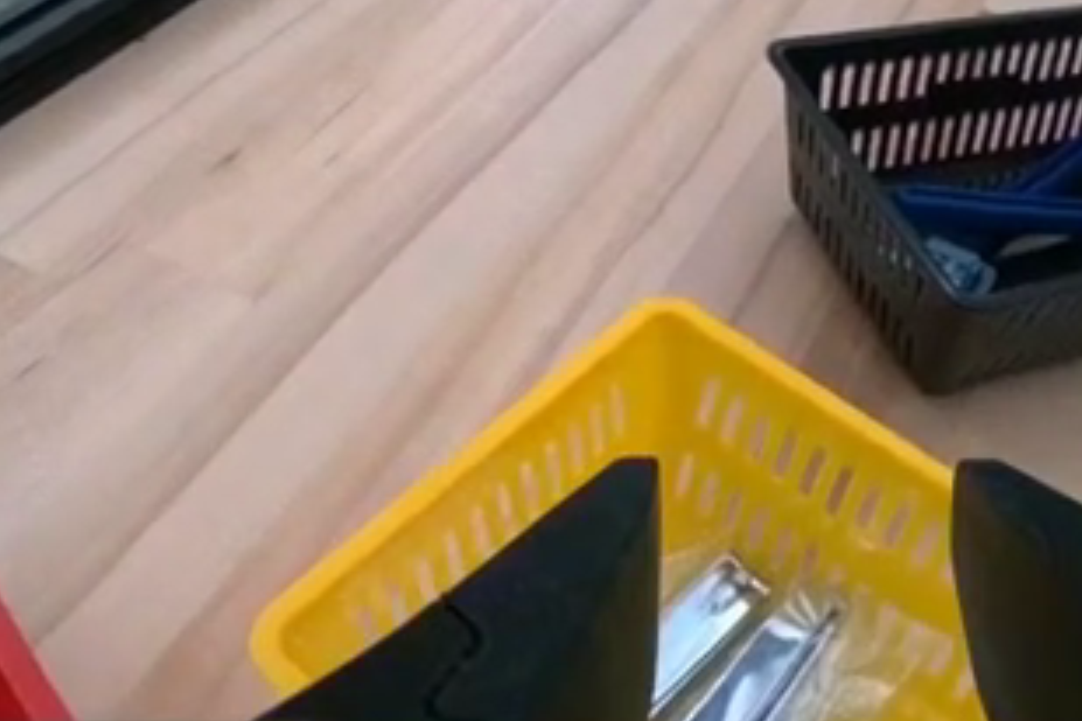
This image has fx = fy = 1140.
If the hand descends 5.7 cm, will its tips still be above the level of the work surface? yes
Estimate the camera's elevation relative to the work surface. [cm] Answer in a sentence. The camera is 23.3 cm above the work surface.
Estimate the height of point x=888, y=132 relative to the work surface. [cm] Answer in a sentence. Relative to the work surface, the height of point x=888, y=132 is 2.1 cm.
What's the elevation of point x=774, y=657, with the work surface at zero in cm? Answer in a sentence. Relative to the work surface, the height of point x=774, y=657 is 1.5 cm.
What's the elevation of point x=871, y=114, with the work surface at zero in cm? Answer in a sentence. Relative to the work surface, the height of point x=871, y=114 is 2.8 cm.
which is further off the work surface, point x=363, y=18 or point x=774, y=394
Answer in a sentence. The one that's higher is point x=774, y=394.
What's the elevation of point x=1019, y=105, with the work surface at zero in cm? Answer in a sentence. Relative to the work surface, the height of point x=1019, y=105 is 2.3 cm.
